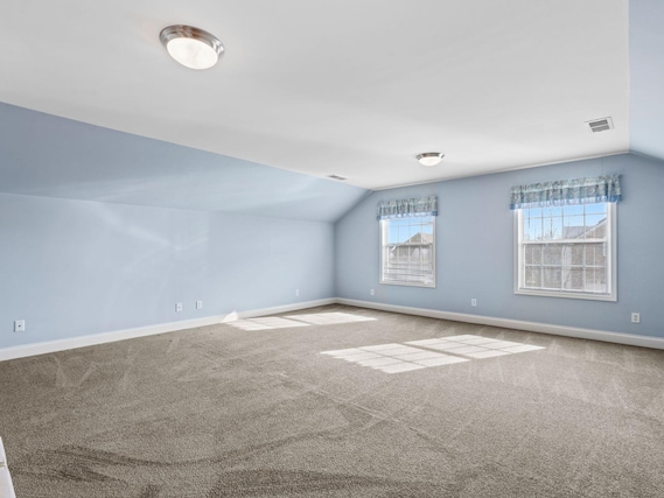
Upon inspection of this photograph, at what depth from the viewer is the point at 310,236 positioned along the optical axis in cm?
708

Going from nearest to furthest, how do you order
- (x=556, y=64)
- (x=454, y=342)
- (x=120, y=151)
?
(x=556, y=64) < (x=120, y=151) < (x=454, y=342)

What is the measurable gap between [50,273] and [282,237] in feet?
11.6

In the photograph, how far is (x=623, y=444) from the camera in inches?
82.4

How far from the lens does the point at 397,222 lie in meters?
6.58

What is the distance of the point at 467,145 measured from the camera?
13.0 feet

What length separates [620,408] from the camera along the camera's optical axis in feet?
8.39

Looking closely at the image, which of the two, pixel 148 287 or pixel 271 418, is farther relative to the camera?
pixel 148 287

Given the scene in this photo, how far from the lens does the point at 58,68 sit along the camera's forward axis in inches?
89.0

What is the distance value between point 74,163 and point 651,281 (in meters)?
6.62

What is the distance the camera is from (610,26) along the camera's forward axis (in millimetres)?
1830

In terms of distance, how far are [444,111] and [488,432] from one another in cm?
252

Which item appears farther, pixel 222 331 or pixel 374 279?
pixel 374 279

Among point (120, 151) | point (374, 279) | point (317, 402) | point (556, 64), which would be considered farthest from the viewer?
point (374, 279)

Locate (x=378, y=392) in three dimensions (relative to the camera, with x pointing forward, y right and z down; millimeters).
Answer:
(2874, 392, 1204)

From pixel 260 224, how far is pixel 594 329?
17.2ft

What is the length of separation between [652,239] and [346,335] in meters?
3.88

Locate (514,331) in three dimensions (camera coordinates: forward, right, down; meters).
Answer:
(4.88, 2.59, 1.18)

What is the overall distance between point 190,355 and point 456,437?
291cm

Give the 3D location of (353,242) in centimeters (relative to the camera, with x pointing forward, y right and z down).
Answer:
(721, 44, -15)

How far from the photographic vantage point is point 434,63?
223cm

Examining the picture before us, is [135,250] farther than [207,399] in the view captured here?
Yes

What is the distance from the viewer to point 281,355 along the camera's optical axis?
3.87m
